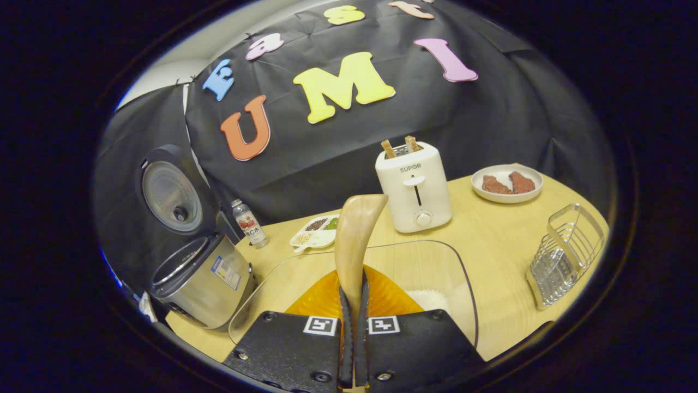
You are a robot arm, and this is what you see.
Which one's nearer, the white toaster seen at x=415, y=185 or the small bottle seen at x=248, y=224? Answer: white toaster
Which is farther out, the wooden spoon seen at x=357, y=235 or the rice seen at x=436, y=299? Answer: rice
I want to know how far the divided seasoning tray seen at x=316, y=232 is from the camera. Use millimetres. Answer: 493
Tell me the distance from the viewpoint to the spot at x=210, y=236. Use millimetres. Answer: 260
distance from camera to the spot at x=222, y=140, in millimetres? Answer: 674
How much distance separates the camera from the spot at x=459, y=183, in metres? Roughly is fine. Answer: 0.48
